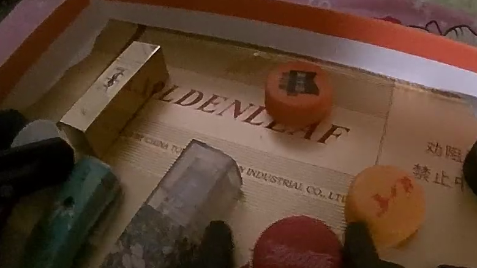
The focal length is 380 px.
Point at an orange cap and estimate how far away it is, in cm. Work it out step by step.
Position in the image: (384, 196)
Edge pixels: (354, 178), (416, 231)
Size in pixels = √((416 - 354)² + (231 - 178)²) = 82 px
True size ≈ 2.9 cm
Depth = focal length · true size / size in pixels = 380 · 2.9 / 82 = 13.4 cm
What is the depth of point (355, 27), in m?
0.17
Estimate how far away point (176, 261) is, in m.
0.11
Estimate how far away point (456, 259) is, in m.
0.13
